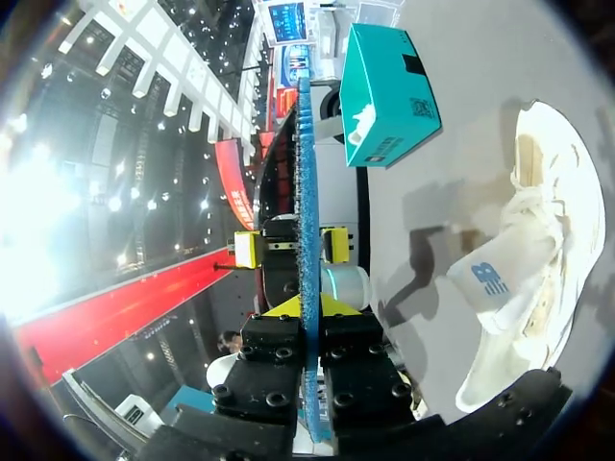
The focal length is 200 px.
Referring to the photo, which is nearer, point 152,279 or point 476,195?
point 476,195

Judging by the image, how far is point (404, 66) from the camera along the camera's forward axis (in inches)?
11.58

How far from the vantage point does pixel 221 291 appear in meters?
5.772

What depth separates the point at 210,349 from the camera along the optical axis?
17.074 feet

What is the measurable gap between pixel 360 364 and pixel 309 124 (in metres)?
0.105

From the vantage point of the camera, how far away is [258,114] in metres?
6.077

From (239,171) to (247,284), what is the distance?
11.278 feet

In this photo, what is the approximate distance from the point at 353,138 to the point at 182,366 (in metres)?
6.834

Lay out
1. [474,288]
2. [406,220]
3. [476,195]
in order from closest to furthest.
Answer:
1. [474,288]
2. [476,195]
3. [406,220]

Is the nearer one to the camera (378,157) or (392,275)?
(378,157)

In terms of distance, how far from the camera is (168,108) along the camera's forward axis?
4039 millimetres

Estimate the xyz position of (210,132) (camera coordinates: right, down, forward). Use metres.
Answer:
(-3.257, -2.976, 5.705)

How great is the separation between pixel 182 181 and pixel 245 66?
5135 millimetres

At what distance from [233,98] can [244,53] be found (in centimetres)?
236.3

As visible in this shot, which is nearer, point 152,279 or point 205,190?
point 152,279

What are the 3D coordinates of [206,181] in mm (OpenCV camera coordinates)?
(-3278, -1270, 5792)

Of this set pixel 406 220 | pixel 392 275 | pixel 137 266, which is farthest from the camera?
pixel 137 266

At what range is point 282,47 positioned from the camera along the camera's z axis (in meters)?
5.272

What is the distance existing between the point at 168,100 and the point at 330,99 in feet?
15.812

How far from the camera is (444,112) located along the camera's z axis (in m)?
0.277

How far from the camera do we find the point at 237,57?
574.0 centimetres

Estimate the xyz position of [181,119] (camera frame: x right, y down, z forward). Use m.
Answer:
(-3.784, -3.022, 4.576)

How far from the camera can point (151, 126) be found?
3673 mm
